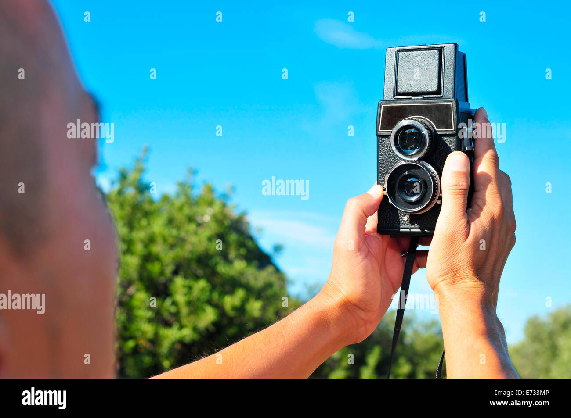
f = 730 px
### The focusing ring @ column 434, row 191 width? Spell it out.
Two inches

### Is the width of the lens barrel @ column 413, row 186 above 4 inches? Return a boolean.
False

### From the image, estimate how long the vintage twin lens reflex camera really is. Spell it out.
Seven inches

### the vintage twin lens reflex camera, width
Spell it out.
Three inches

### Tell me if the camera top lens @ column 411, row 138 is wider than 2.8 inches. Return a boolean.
False

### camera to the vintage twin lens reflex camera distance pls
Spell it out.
Twenty-five inches

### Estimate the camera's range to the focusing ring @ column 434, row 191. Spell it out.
Twenty-five inches

